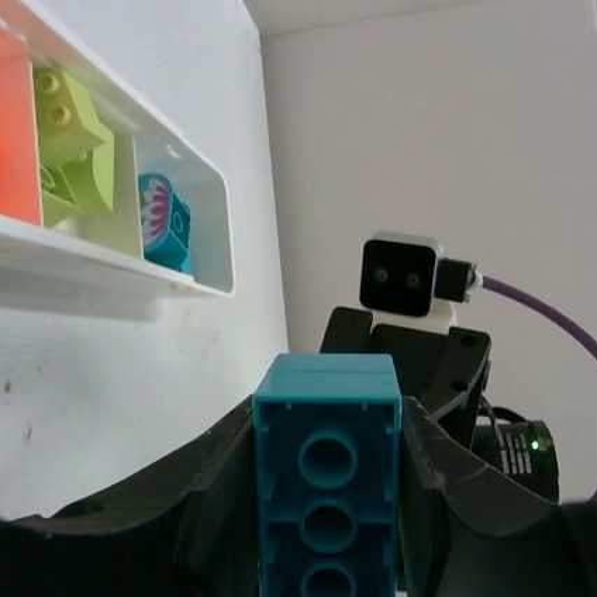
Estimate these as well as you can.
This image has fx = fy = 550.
Query: To reach the blue lego at pixel [325, 409] starting at the yellow-green block at pixel [72, 130], which would be the wrong way to move in the image, left or right?
Result: left
Query: Which way would you flick the yellow-green block at pixel [72, 130], left or right from the camera's view, to shrink its gap to the blue lego at pixel [325, 409]?
Result: right
